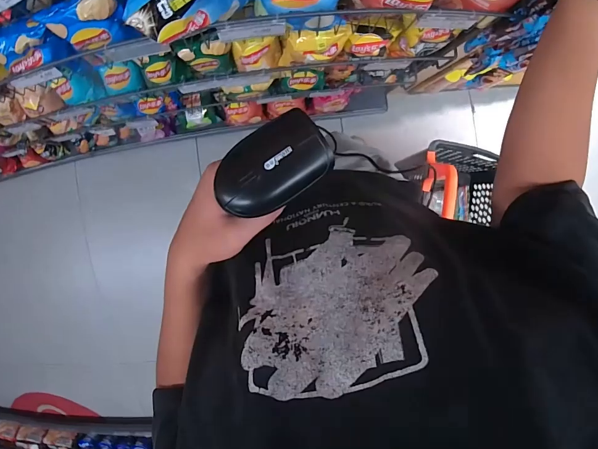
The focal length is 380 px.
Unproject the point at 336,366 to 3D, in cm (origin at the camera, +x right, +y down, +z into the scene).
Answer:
(2.2, 10.0, 25.4)

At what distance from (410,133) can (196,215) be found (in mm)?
1259

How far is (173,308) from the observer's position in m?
0.384

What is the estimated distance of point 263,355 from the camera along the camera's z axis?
10.73 inches

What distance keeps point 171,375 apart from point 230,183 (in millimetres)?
251

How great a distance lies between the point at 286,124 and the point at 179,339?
25.5cm

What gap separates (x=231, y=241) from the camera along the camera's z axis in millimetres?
347

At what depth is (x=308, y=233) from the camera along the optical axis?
0.384m

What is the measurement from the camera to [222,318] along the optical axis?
348 mm

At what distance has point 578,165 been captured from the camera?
0.309 metres

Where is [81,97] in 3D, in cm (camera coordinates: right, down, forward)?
(-49.7, -24.9, 70.3)

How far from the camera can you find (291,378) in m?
0.255

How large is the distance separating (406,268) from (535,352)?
0.138 m

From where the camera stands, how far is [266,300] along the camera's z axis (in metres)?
0.325

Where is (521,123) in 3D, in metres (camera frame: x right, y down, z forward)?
(0.220, -0.100, 0.324)

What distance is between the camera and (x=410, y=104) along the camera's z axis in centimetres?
144.4

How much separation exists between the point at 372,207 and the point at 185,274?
0.699 feet
